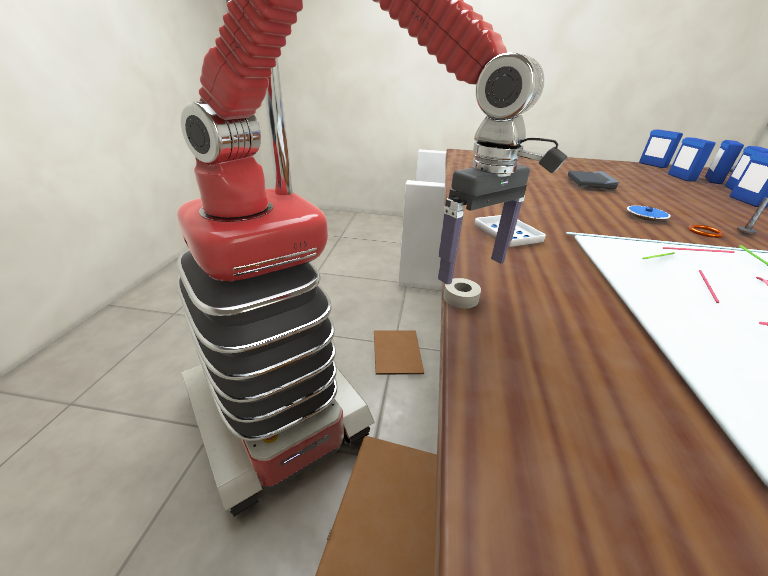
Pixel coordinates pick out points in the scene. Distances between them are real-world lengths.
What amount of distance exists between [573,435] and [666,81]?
3122mm

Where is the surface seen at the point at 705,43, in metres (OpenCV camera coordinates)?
(2.140, -1.627, 2.281)

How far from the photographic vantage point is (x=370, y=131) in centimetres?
289.2

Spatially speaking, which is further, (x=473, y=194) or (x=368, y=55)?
(x=368, y=55)

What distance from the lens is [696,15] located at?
2.22m

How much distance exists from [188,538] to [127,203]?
1.77 m

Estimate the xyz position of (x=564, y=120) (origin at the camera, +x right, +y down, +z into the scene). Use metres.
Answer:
(1.387, -1.287, 2.633)

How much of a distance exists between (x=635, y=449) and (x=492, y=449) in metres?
0.17

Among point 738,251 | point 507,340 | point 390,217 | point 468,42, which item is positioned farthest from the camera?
point 390,217

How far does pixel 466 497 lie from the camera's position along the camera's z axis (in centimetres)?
35.5

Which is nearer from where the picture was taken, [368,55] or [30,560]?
[30,560]

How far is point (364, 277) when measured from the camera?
2.25 metres

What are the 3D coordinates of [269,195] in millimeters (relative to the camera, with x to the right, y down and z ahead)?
(-329, -266, 984)

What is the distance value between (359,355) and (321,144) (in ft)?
7.02

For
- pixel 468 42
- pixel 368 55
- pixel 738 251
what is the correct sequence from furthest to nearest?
pixel 368 55, pixel 738 251, pixel 468 42

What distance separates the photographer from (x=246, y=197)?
80.5 centimetres

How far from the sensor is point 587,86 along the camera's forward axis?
2.50m

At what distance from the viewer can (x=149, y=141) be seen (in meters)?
2.04

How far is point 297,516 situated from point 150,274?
182.8 cm

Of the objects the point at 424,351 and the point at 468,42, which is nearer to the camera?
the point at 468,42

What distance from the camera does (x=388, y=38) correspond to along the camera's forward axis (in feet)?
8.32

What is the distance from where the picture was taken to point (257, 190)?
0.83m

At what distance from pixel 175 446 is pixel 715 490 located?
1.42 metres
